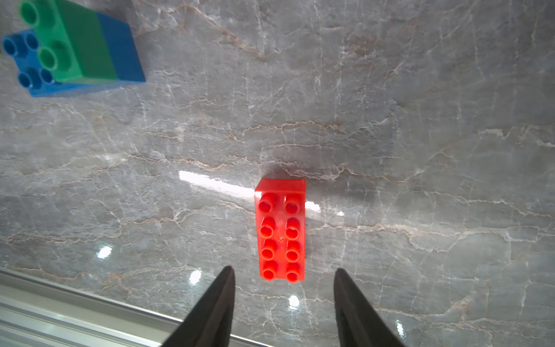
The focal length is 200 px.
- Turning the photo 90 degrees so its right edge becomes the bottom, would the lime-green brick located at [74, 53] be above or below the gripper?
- above
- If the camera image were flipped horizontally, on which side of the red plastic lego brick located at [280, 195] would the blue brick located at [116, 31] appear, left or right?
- right
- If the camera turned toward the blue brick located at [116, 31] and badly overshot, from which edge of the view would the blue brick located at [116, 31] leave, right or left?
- right
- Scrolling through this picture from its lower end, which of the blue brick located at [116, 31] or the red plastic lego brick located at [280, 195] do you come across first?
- the red plastic lego brick
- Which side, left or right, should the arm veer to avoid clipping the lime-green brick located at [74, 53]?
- right
